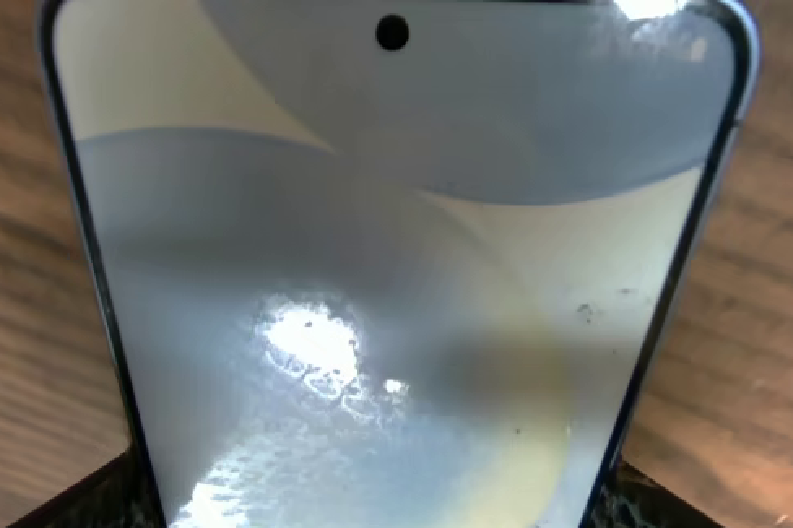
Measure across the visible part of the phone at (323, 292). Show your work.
Actual span ≈ 7.5 cm
Opposite edges: (98, 292), (675, 292)
Apparent span = 675 - 98 = 577 px
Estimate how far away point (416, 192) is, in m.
0.06
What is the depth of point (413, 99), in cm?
5.6
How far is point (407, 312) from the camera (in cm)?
6.9
